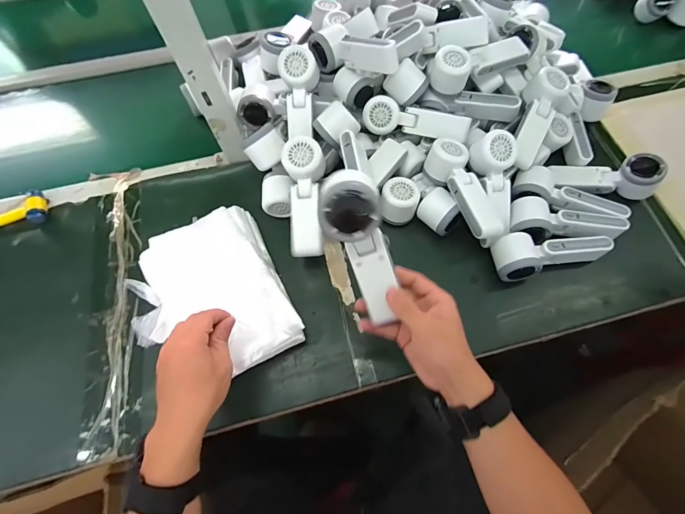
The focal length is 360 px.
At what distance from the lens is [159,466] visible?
337mm

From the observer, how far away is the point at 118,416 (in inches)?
18.60

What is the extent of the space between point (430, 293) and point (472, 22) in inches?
17.90

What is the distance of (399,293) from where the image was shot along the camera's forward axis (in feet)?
1.203

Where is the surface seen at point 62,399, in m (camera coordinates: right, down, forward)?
(-0.360, 0.183, 0.493)

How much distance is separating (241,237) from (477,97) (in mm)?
425

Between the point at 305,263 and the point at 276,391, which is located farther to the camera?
the point at 305,263

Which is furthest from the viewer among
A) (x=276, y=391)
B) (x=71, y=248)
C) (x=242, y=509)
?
(x=242, y=509)

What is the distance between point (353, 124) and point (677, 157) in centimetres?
57.7

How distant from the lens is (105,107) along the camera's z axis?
2.053m

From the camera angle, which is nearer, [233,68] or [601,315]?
[601,315]

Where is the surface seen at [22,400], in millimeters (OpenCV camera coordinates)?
(-414, 185, 501)

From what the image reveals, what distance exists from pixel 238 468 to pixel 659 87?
3.541 feet

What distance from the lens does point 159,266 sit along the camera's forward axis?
0.512 meters

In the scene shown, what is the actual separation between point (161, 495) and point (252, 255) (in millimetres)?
276

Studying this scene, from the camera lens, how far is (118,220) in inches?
23.38

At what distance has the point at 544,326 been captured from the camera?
19.08 inches

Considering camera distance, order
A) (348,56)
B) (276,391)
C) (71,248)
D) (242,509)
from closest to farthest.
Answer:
(276,391)
(348,56)
(71,248)
(242,509)

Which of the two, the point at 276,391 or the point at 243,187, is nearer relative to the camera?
the point at 276,391

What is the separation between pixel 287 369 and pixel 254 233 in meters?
0.201

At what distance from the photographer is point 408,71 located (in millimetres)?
543

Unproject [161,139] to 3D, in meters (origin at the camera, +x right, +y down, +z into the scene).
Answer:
(-1.076, -0.711, 2.202)

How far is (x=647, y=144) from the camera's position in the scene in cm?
59.6
